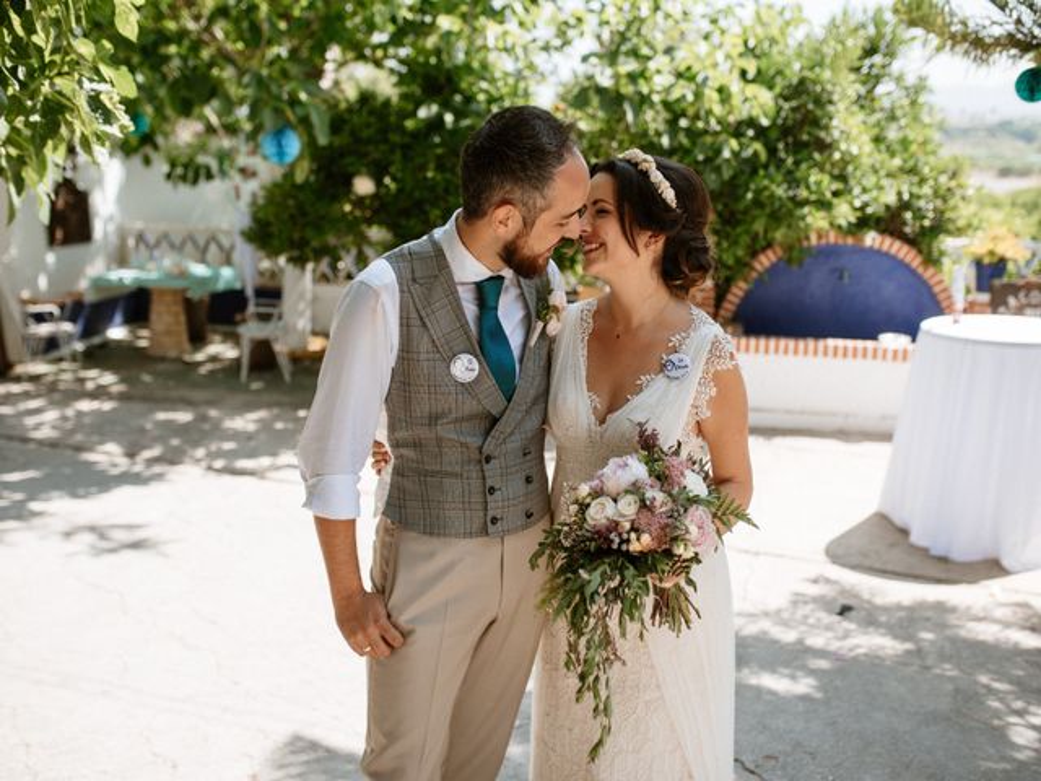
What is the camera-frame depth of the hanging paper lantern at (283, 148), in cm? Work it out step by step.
Edges: (259, 145), (301, 145)
Real size parallel to the image plane ≈ 27.1 cm
Size in pixels = 301 - 259 = 42 px
Focal length ≈ 1050 px
Depth = focal length · real size / size in pixels = 1050 · 27.1 / 42 = 677.5 cm
